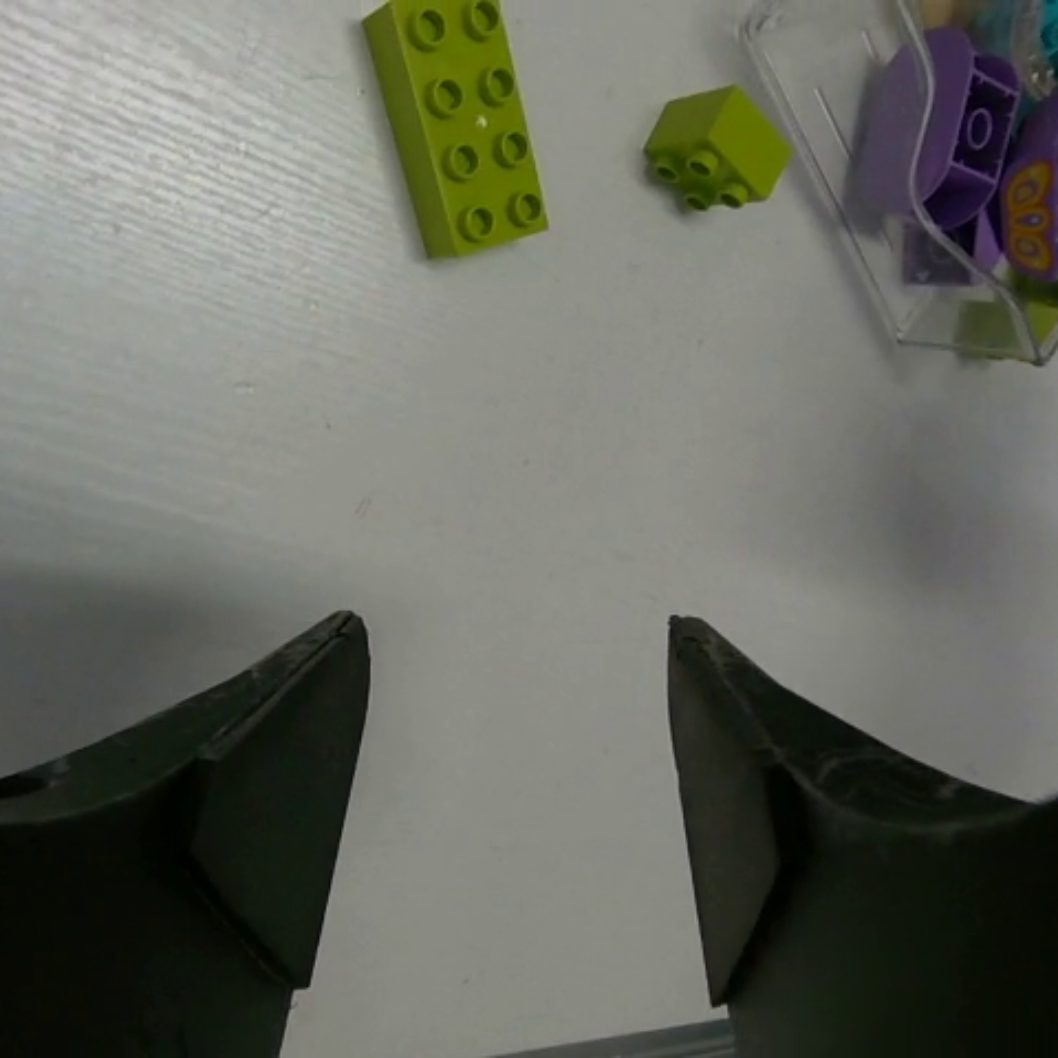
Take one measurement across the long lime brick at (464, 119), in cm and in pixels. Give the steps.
Physical span ≈ 3.5 cm
Endpoints: (396, 136), (522, 105)
Span in pixels = √((522 - 396)² + (136 - 105)²) = 130 px
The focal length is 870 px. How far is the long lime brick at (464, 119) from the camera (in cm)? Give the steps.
Distance = focal length · physical span / span in pixels = 870 · 3.5 / 130 = 23.4 cm
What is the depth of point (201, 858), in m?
0.08
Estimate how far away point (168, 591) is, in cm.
23.4
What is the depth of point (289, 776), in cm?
10.6
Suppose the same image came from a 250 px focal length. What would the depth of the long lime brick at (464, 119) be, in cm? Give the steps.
Distance = focal length · physical span / span in pixels = 250 · 3.5 / 130 = 6.7 cm
